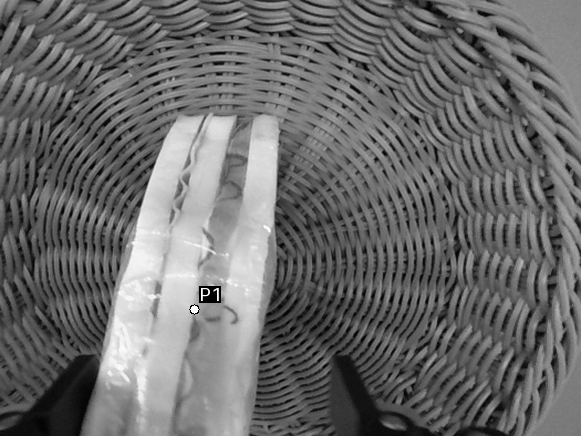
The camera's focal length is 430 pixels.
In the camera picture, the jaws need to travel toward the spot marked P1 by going up.
